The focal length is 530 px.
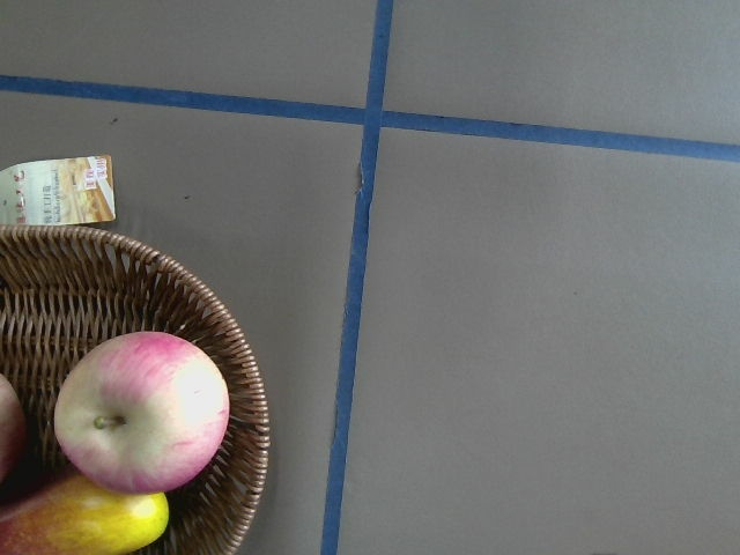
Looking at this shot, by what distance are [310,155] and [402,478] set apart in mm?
211

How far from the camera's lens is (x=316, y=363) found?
335 mm

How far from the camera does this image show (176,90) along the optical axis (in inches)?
13.10

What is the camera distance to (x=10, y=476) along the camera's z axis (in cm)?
30.4

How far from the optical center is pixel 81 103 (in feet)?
1.093

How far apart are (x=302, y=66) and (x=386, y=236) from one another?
118 mm

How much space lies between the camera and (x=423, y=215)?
1.097 feet

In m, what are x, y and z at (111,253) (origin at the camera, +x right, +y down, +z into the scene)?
(-0.145, -0.012, 0.299)

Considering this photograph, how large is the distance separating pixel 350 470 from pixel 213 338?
4.76 inches

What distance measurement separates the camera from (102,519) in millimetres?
273

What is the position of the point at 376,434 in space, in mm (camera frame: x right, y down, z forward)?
(3, 100, 337)

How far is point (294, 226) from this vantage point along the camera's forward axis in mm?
334

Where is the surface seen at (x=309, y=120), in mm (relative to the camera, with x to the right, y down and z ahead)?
(-39, -97, 333)

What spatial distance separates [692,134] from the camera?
1.096 ft

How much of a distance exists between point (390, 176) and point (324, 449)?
17.6 centimetres

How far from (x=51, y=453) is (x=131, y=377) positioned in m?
0.121

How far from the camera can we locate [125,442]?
253mm

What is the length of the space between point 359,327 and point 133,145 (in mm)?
181
